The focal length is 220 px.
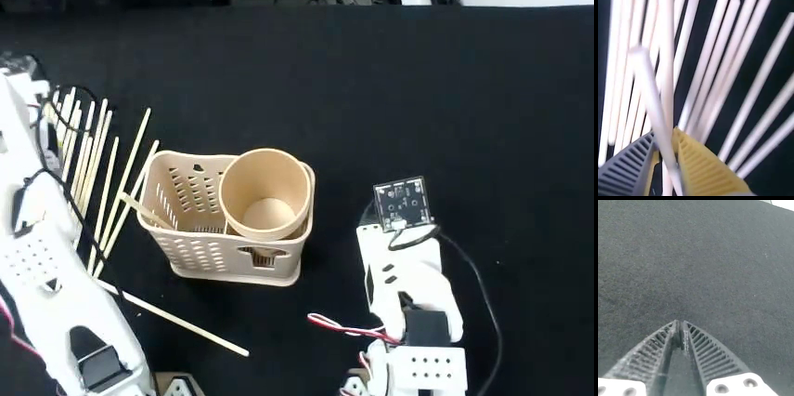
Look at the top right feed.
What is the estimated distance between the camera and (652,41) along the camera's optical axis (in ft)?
0.438

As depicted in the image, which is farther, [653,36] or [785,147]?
[785,147]

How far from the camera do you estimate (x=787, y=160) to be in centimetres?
19.0

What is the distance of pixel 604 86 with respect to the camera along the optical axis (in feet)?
0.474

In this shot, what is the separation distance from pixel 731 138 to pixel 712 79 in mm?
53

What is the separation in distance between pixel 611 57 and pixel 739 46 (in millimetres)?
82

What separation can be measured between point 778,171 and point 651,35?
15.5cm

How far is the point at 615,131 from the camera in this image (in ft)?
0.524

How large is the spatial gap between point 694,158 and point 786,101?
0.302 ft

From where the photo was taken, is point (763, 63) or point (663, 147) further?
point (763, 63)

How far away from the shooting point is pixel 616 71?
13.9 centimetres

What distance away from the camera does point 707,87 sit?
0.495 ft

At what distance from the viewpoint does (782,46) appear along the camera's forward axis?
0.144 metres

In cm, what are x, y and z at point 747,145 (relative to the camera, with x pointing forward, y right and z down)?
(17.4, 4.0, 3.7)

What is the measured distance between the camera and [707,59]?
0.142 meters

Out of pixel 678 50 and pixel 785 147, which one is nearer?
pixel 678 50

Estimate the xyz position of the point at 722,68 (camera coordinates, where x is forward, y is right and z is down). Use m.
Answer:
(0.145, 0.017, -0.020)

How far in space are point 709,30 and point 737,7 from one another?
0.020 m

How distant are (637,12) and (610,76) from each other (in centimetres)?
4.4

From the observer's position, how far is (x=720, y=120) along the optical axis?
165 millimetres

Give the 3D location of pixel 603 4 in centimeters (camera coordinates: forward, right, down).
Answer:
(12.2, -5.3, -5.4)
